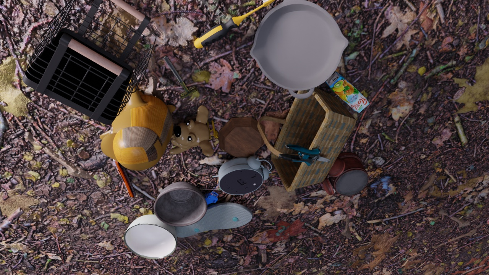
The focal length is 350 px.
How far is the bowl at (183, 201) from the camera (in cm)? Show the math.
Endpoints: (153, 205), (207, 205)
Physical span ≈ 15.1 cm
Span in pixels = 207 - 153 = 54 px
Depth = focal length · physical span / span in pixels = 350 · 15.1 / 54 = 97.9 cm
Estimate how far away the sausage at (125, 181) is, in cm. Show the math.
Endpoints: (116, 161), (134, 197)
Physical span ≈ 10.9 cm
Span in pixels = √((134 - 116)² + (197 - 161)²) = 40 px
Depth = focal length · physical span / span in pixels = 350 · 10.9 / 40 = 95.4 cm
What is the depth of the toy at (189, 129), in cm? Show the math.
Endpoints: (203, 105), (204, 154)
Physical span ≈ 12.2 cm
Span in pixels = √((204 - 203)² + (154 - 105)²) = 49 px
Depth = focal length · physical span / span in pixels = 350 · 12.2 / 49 = 87.1 cm
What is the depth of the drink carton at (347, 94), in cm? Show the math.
Endpoints: (330, 76), (364, 108)
Physical span ≈ 11.8 cm
Span in pixels = √((364 - 330)² + (108 - 76)²) = 47 px
Depth = focal length · physical span / span in pixels = 350 · 11.8 / 47 = 87.9 cm
